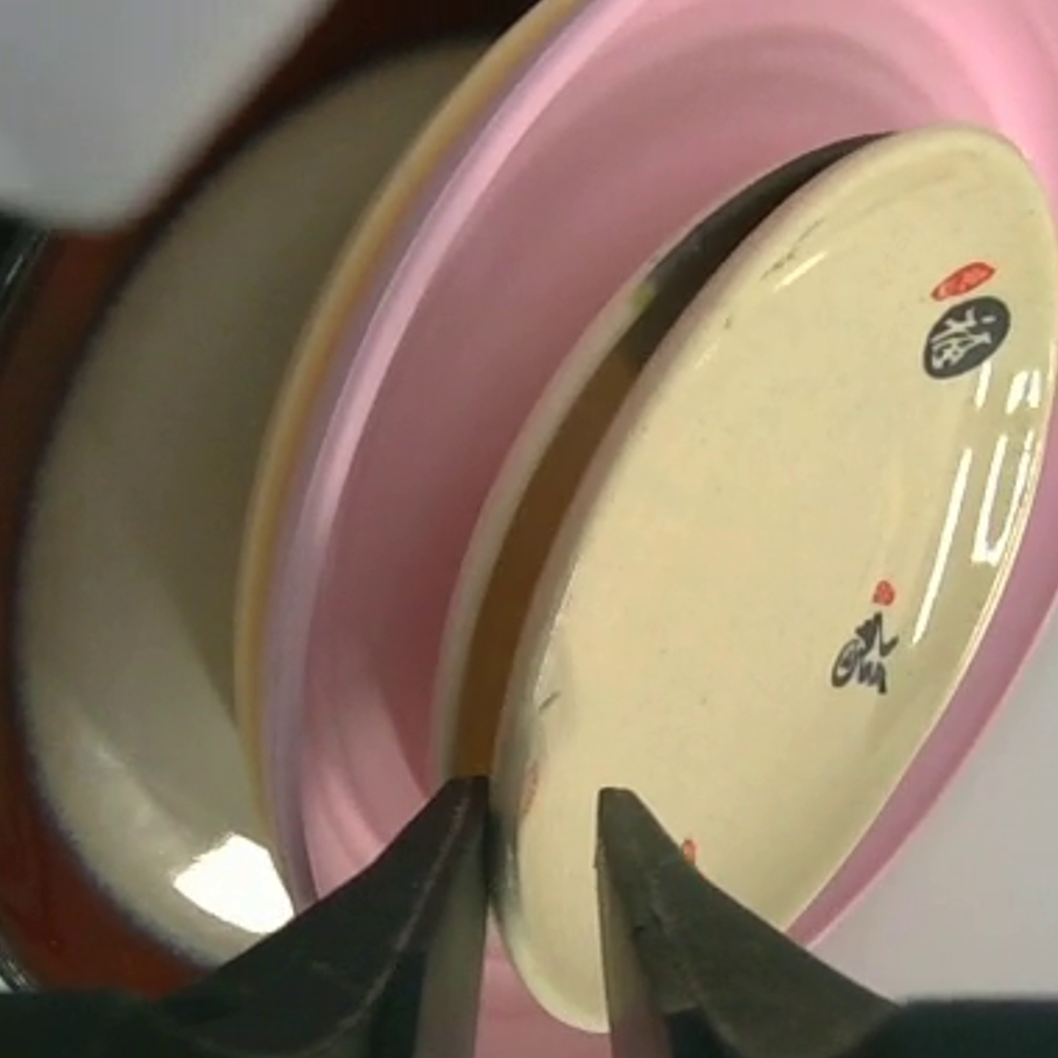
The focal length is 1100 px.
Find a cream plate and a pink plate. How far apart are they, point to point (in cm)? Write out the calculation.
Cream plate: at (760, 607), depth ≈ 16.0 cm
Pink plate: at (662, 99), depth ≈ 12.7 cm
Gap in the image plane ≈ 6.0 cm
Depth gap = 16.0 − 12.7 = 3.3 cm
Distance = √(gap in the image plane² + depth gap²) = √(6.0² + 3.3²) = 6.8 cm
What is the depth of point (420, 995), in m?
0.080
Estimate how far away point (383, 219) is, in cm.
11.3
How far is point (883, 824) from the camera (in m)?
0.248
